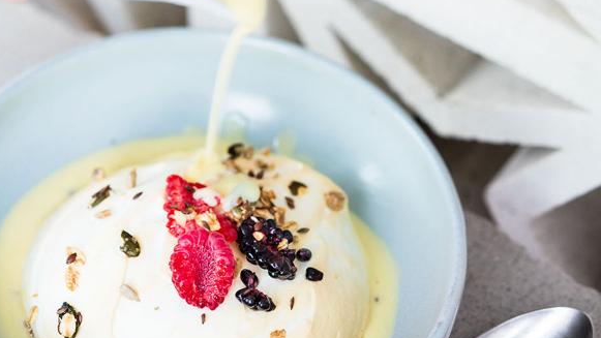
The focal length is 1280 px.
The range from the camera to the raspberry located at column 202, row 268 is 0.353 m.
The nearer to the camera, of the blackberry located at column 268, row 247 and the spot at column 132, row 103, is the blackberry located at column 268, row 247.
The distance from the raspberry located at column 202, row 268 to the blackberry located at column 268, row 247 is 0.020 m.
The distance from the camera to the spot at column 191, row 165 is 0.399 m.
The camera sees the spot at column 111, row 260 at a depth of 0.363 m.
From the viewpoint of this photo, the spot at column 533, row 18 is 0.390 m away.
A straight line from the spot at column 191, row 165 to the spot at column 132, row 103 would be 0.047 m long.
